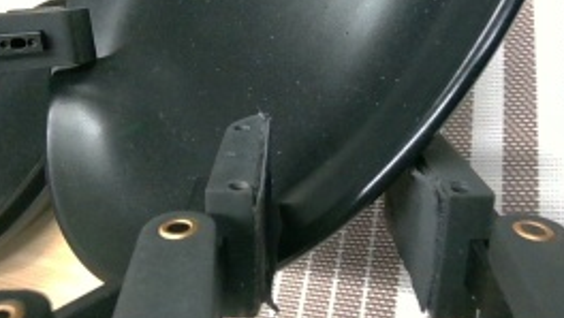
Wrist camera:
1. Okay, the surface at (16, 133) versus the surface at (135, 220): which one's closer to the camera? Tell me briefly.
The surface at (135, 220) is nearer the lens.
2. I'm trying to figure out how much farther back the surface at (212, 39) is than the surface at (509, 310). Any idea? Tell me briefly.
Approximately 0.110 m.
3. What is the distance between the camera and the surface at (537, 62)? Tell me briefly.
0.175 m or so.
